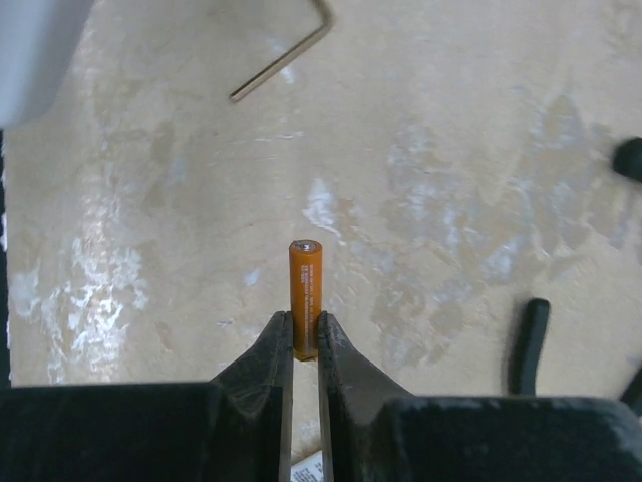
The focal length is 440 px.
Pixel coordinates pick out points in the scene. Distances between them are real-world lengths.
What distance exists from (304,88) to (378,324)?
4.76 inches

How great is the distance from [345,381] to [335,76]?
0.525 ft

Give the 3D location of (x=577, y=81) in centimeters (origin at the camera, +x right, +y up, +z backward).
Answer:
(13.3, 8.3, -22.8)

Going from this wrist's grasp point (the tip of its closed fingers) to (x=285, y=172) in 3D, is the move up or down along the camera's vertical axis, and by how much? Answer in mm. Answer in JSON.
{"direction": "up", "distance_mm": 61}

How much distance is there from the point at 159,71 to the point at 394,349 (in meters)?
0.174

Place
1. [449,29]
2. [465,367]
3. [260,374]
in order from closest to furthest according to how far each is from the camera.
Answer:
[260,374]
[449,29]
[465,367]

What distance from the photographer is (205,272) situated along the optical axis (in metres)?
0.205

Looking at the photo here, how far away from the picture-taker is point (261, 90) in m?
0.201

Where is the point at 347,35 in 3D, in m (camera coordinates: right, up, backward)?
(0.012, 0.096, -0.205)

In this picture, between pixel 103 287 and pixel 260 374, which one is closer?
pixel 260 374

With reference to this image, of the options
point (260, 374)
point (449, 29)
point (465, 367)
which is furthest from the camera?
point (465, 367)

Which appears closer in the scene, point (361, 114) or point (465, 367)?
point (361, 114)

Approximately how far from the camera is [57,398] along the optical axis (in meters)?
0.033

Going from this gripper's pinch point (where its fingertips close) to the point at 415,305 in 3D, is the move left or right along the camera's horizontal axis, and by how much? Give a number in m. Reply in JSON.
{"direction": "right", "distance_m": 0.053}

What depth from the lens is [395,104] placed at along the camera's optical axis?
212 millimetres

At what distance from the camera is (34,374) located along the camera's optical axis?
0.196 m

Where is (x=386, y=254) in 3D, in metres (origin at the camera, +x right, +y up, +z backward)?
(0.033, -0.007, -0.219)

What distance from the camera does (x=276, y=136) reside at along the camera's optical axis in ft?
0.669

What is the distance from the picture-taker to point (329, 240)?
21.3 cm

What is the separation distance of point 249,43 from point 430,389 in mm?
194

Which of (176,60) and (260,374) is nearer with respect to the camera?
(260,374)

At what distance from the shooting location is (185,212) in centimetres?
20.0

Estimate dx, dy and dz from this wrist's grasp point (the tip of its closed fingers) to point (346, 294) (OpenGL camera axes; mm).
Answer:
(17, 1, -70)

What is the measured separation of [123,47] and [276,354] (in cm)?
16.1

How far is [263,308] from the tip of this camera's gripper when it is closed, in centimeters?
6.8

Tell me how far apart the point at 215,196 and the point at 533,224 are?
0.165 meters

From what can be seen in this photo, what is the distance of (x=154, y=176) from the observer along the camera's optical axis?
0.644 ft
